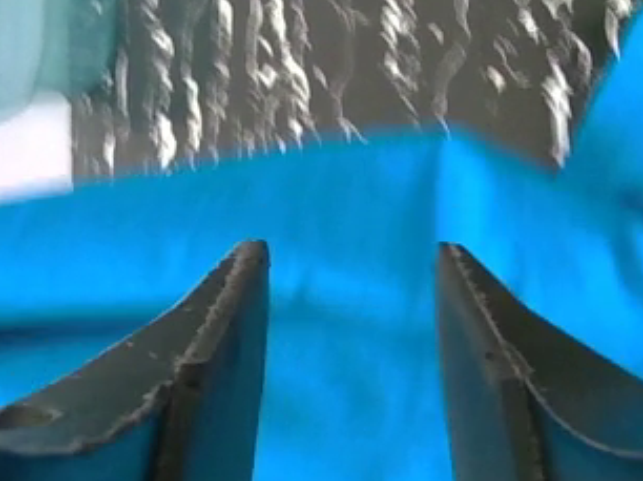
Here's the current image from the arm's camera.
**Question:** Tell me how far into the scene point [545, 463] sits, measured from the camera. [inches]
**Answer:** Approx. 2.7 in

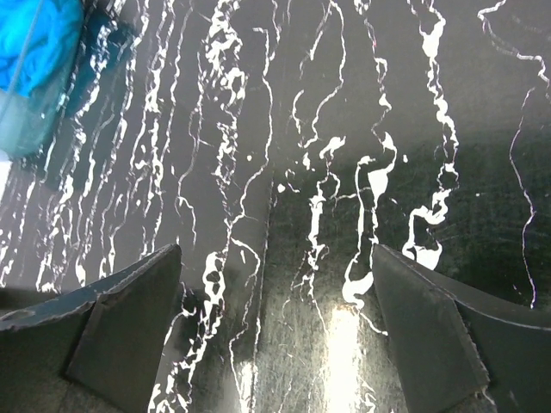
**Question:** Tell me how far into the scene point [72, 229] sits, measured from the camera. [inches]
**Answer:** Approx. 17.3 in

